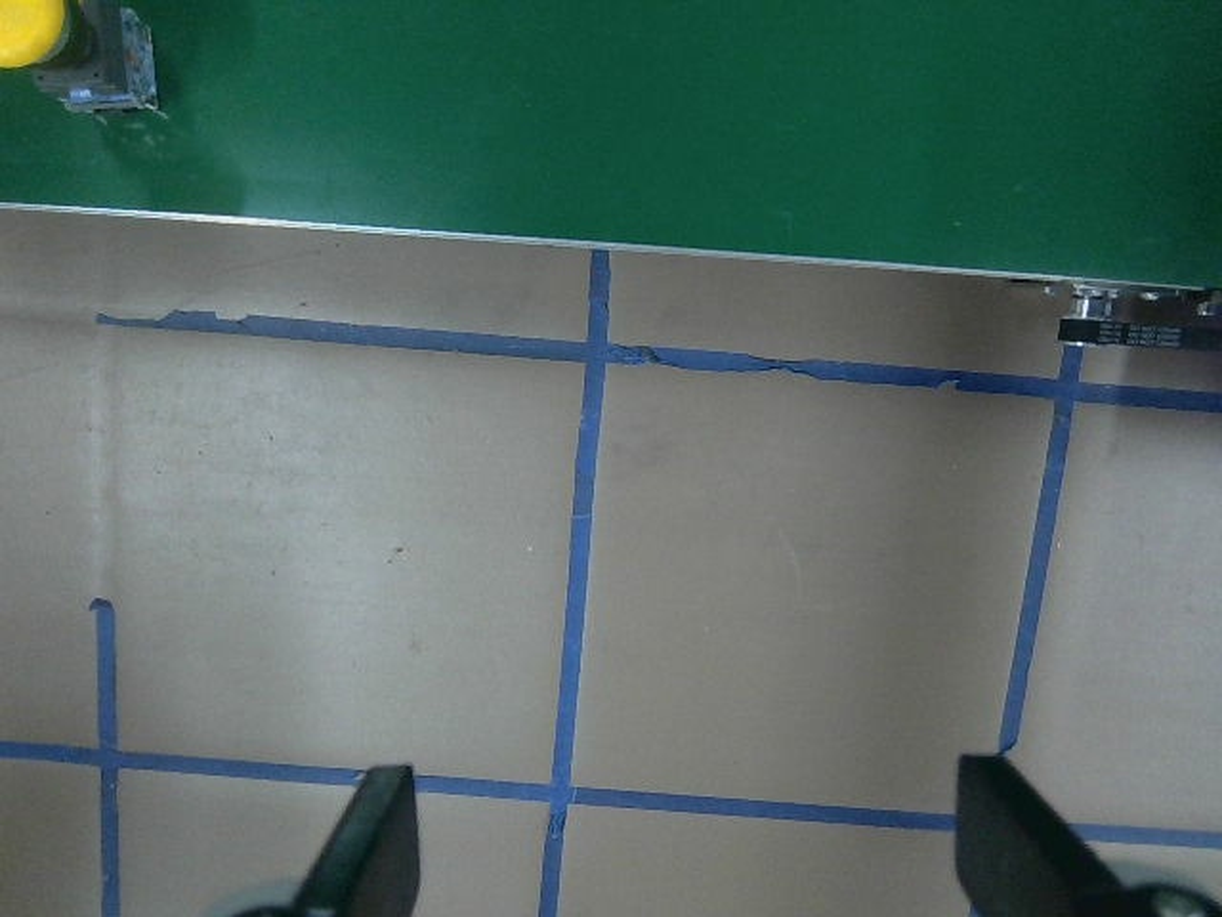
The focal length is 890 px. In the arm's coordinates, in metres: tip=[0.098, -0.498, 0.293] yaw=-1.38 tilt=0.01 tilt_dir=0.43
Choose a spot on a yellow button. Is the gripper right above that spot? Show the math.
Yellow button: pixel (41, 37)
Spot straight below the gripper: (642, 514)
Offset right in the picture ≈ -0.204 m
Offset up in the picture ≈ 0.192 m
Picture right, in the arm's axes = (cos(yaw), sin(yaw)) = (cos(-1.38), sin(-1.38)) = (0.190, -0.982)
Picture up, in the arm's axes = (-sin(yaw), cos(yaw)) = (0.982, 0.190)
Move = offset right × picture right + offset up × picture up = -0.204 × (0.190, -0.982) + 0.192 × (0.982, 0.190) = (0.150, 0.237) m
Target = tip + move = (0.098, -0.498) + (0.150, 0.237) = (0.248, -0.261) m
Distance to move = √(0.150² + 0.237²) = 0.280 m
Lined up (within 0.02 m)? 0.280 ≥ 0.02, so no
